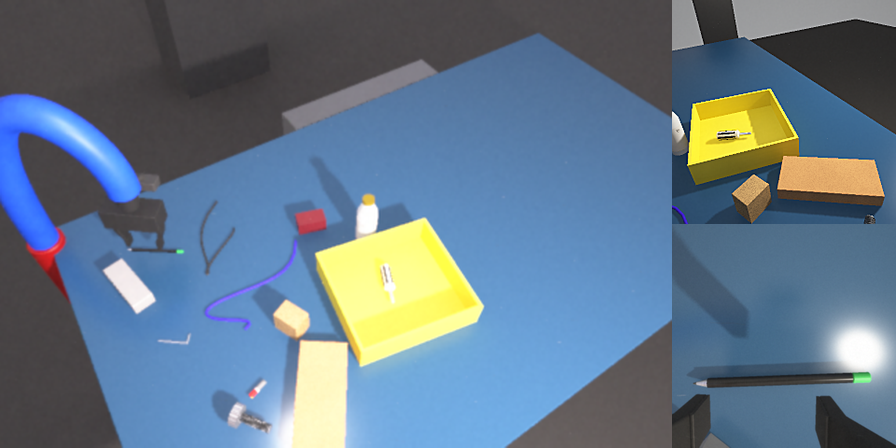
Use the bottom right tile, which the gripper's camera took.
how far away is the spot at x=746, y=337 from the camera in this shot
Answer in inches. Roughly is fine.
7 in
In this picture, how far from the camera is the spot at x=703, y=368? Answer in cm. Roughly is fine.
18 cm
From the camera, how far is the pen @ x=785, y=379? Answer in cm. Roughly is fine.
18 cm
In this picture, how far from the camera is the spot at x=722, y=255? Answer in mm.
168 mm
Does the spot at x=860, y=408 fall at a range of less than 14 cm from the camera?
no
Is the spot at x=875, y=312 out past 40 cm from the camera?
no
